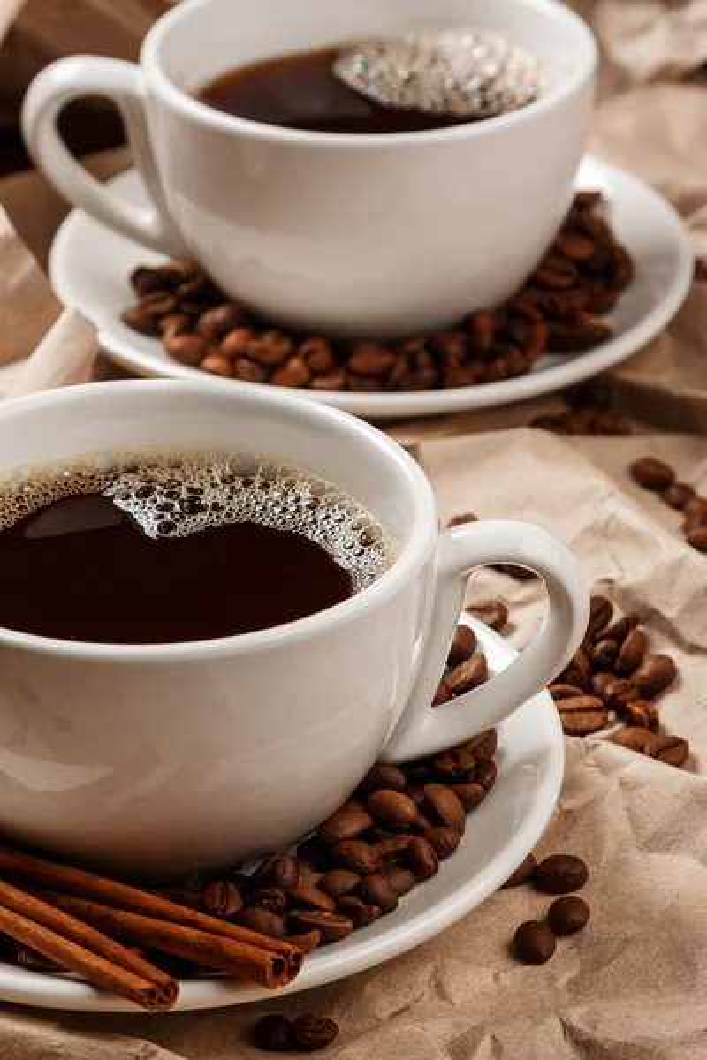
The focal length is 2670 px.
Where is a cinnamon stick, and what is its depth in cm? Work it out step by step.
Position in the image: (177, 940)
Edges: (38, 893), (285, 976)
Span in the image = √((285 - 38)² + (976 - 893)²) = 261 px
Real span ≈ 4.4 cm
Depth = focal length · real span / span in the image = 2670 · 4.4 / 261 = 45.0 cm
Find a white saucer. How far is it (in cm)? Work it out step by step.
Position in the image: (633, 315)
Edges: (66, 304), (686, 288)
Span in the image = √((686 - 66)² + (304 - 288)²) = 620 px
Real span ≈ 16.6 cm
Depth = focal length · real span / span in the image = 2670 · 16.6 / 620 = 71.5 cm
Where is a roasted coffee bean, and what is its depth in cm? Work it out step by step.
Position in the image: (322, 923)
Edges: (288, 917), (352, 930)
Span in the image = √((352 - 288)² + (930 - 917)²) = 65 px
Real span ≈ 1.1 cm
Depth = focal length · real span / span in the image = 2670 · 1.1 / 65 = 45.2 cm
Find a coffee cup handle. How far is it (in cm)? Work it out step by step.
Position in the image: (524, 668)
Edges: (409, 760), (545, 532)
Span in the image = √((545 - 409)² + (760 - 532)²) = 265 px
Real span ≈ 4.9 cm
Depth = focal length · real span / span in the image = 2670 · 4.9 / 265 = 49.4 cm
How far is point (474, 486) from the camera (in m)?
0.64
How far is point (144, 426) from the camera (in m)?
0.51
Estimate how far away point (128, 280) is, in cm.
72.1
